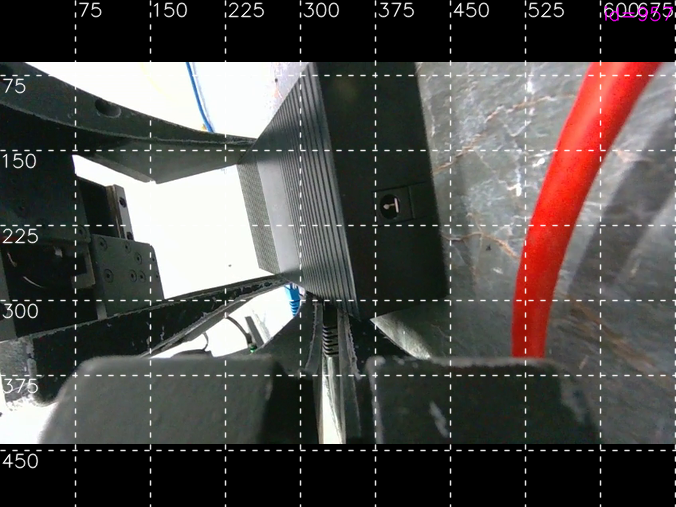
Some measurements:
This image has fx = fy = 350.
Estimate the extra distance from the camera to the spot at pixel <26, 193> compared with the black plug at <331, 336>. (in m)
0.033
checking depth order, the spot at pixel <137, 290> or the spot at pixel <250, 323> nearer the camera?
spot at pixel <137, 290>
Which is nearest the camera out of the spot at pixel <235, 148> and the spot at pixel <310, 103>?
spot at pixel <310, 103>
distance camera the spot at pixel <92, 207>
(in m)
0.182
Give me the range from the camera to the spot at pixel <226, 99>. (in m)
0.330
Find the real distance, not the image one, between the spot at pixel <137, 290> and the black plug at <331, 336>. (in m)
0.132
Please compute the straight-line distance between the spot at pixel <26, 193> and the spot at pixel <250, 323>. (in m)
0.471
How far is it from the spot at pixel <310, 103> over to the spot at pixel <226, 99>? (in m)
0.284
